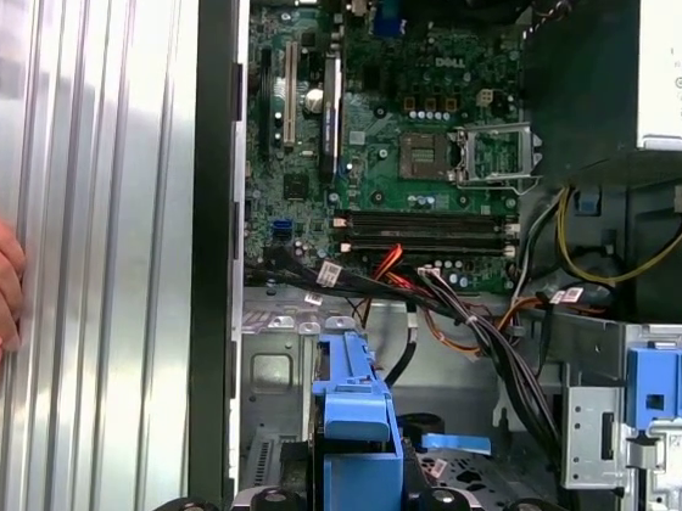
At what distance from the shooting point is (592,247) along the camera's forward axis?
1.468 feet

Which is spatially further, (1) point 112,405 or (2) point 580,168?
(1) point 112,405

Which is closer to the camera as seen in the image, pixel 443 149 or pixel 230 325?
pixel 230 325

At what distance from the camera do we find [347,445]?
0.127 meters

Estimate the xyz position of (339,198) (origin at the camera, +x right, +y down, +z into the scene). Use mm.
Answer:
(-2, -48, 419)

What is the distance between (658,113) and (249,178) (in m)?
0.293

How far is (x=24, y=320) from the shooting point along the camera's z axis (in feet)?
1.337

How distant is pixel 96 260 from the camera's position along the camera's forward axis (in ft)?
1.362

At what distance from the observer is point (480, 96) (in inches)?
16.68

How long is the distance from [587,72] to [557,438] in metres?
0.255

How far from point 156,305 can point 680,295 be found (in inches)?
16.80

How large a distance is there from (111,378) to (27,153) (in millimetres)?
211

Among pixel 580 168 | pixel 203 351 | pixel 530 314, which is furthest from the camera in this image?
pixel 530 314

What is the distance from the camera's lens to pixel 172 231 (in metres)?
0.420

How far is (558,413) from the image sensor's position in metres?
0.407

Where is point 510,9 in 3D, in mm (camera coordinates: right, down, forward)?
(127, -184, 370)

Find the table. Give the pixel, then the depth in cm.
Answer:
(90, 218), 41.6 cm

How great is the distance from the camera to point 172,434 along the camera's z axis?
1.359ft
